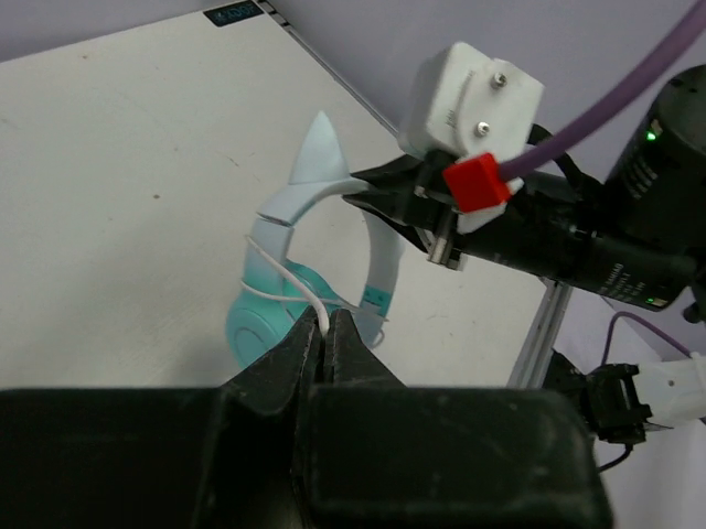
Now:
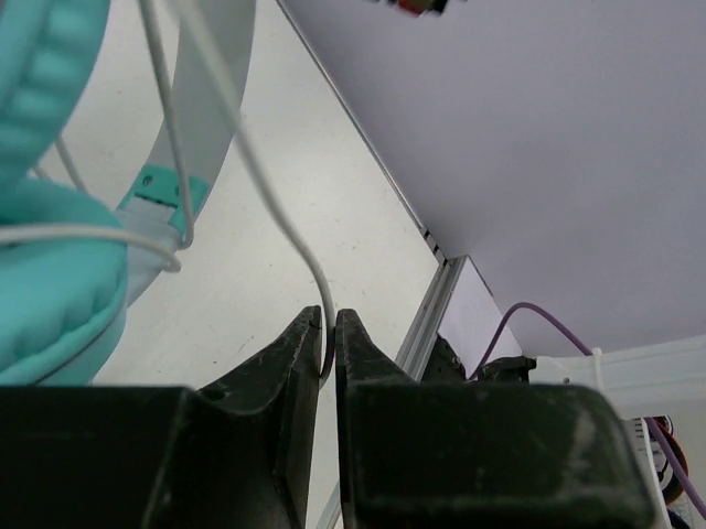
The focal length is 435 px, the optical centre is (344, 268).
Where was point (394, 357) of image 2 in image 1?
[509, 372]
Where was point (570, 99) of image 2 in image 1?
[636, 125]
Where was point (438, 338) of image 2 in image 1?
[554, 353]
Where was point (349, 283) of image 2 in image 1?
[460, 316]
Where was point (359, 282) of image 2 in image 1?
[468, 314]
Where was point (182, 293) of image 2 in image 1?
hidden
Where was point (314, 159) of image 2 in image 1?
hidden
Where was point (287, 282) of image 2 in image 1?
[409, 322]
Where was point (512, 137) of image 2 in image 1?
[590, 167]
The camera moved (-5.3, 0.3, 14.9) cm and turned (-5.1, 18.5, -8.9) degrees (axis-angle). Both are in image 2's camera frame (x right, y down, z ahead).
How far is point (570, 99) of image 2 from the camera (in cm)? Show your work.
Match in image 1: (636, 125)
Lens distortion: small
With the camera's turn undone = (636, 125) rotated by (5.1, -18.5, 8.9) degrees = (487, 137)
Shift in x = 487 - 570 = -83 px
Pixels from centre = 487 - 344 = 143 px
Depth = (focal length × move right - pixels from centre × move ahead) / shift = (435 × (-5.3) - 143 × 14.9) / (-83) = (-2305.5 - 2130.7) / (-83) = -4436.2 / (-83) = 53.4 cm
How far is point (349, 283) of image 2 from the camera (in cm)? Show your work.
Match in image 1: (460, 316)
Lens distortion: small
With the camera's turn undone = (460, 316) rotated by (5.1, -18.5, 8.9) degrees = (312, 282)
Shift in x = 312 - 349 = -37 px
Pixels from centre = 312 - 344 = -32 px
Depth = (focal length × move right - pixels from centre × move ahead) / shift = (435 × (-5.3) - (-32) × 14.9) / (-37) = (-2305.5 - (-476.8)) / (-37) = -1828.7 / (-37) = 49.4 cm
